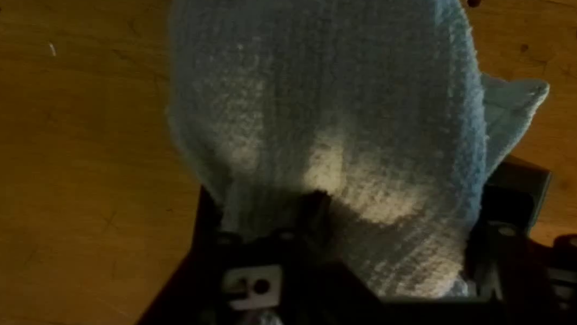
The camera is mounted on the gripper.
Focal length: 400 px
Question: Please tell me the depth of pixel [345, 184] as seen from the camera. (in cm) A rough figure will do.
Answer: That's 13 cm.

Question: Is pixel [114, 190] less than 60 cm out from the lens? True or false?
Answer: true

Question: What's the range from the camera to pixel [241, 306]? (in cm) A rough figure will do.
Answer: 12 cm.

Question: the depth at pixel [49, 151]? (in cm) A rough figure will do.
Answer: Estimated at 29 cm.

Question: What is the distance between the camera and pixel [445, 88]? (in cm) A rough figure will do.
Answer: Approximately 12 cm.

